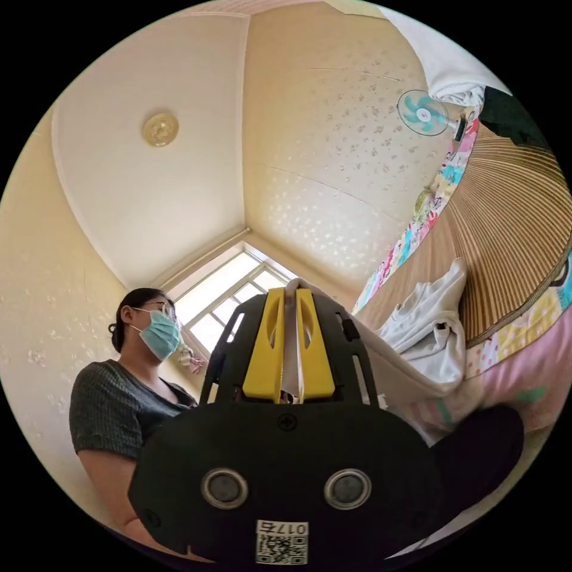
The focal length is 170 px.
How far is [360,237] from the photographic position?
2.04 metres

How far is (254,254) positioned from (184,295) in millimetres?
1572

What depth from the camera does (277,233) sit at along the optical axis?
9.935 ft

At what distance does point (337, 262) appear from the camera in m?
2.58

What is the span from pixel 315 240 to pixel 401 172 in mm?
1594

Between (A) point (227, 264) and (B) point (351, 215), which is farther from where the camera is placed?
(A) point (227, 264)

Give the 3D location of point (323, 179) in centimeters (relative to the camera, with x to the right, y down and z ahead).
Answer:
(46.4, -131.7, 183.5)

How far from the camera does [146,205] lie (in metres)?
1.60

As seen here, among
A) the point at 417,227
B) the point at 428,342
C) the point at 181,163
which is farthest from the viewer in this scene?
the point at 181,163

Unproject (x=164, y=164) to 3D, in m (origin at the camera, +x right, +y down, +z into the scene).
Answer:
(-1.495, -1.522, 1.452)

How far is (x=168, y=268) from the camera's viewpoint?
249.8 centimetres

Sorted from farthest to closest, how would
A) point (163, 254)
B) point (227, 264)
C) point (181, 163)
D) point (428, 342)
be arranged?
1. point (227, 264)
2. point (163, 254)
3. point (181, 163)
4. point (428, 342)

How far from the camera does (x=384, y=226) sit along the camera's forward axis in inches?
68.14

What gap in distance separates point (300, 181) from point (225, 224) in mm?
1666

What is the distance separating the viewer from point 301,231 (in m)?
2.65

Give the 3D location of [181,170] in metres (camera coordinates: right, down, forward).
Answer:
(-1.378, -1.544, 1.689)

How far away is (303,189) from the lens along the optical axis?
6.911 feet

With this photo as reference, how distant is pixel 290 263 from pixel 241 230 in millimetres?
1328

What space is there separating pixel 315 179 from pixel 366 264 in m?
1.34

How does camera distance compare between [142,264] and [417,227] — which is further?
[142,264]

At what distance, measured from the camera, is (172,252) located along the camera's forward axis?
94.48 inches

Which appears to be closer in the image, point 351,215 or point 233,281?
point 351,215

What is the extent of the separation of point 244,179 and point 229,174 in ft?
1.17
